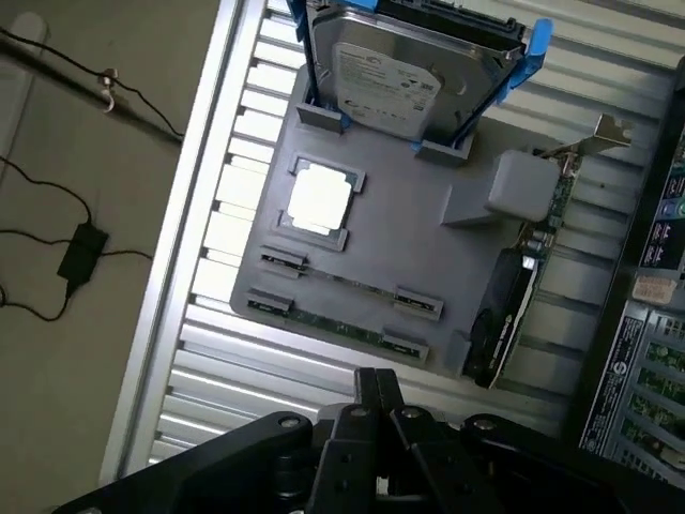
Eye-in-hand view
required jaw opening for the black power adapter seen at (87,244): 0.094 meters
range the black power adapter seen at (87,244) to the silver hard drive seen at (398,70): 1.269 meters
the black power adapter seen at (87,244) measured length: 0.216 meters
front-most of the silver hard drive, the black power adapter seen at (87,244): The silver hard drive
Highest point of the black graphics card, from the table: 0.087 meters
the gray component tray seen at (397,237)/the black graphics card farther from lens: The gray component tray
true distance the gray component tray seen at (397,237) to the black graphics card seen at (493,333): 0.107 meters
